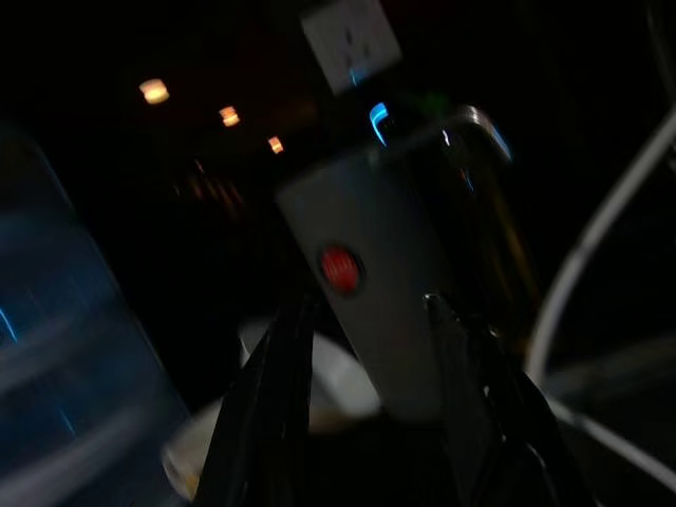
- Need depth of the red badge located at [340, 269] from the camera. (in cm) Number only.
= 36
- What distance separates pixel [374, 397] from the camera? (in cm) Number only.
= 42
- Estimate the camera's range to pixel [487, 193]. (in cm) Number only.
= 39
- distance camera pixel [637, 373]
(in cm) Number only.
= 36
